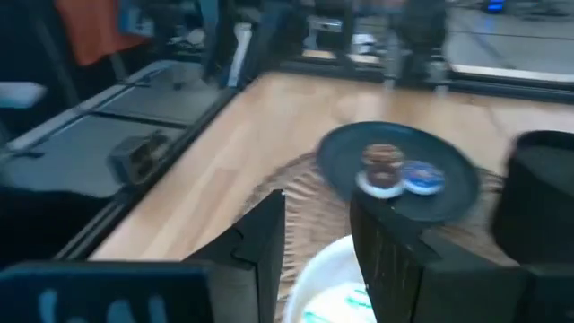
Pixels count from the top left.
side offset from the gripper to the black plate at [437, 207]	Right: 16 cm
the black plate camera range	32 cm
